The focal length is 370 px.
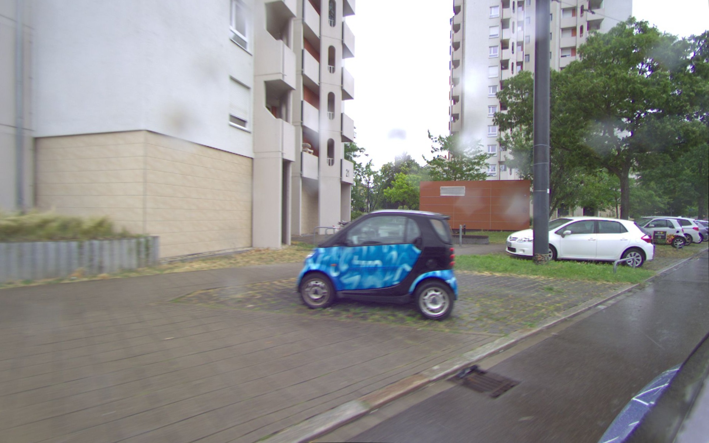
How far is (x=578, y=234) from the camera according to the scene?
11588 millimetres

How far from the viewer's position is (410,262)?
5.44 metres

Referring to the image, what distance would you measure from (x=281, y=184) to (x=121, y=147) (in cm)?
630

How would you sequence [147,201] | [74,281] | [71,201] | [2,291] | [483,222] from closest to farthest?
[2,291]
[74,281]
[147,201]
[71,201]
[483,222]

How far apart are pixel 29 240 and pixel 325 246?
231 inches

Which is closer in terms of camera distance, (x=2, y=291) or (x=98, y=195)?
(x=2, y=291)

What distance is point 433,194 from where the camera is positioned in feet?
88.2

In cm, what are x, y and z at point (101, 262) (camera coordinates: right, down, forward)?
(-526, 92, 776)

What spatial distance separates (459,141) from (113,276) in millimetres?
26225

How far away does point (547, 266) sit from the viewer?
9.75 m

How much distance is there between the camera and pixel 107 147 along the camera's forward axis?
9210 millimetres

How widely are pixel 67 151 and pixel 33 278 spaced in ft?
13.3

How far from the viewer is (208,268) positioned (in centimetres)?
869

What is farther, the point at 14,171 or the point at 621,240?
the point at 621,240

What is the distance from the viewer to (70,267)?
7404 millimetres

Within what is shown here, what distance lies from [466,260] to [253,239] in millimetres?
7323

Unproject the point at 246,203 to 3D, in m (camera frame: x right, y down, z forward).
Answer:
(-3.60, -0.45, 12.83)

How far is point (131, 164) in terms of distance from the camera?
8.97m

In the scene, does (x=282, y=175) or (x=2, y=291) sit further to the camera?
(x=282, y=175)

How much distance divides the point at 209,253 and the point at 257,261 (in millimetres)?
1701

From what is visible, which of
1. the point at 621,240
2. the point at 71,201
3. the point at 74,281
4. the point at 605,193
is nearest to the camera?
the point at 74,281

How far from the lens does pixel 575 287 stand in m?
7.70

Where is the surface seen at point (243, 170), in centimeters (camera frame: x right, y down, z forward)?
(-367, -155, 1262)
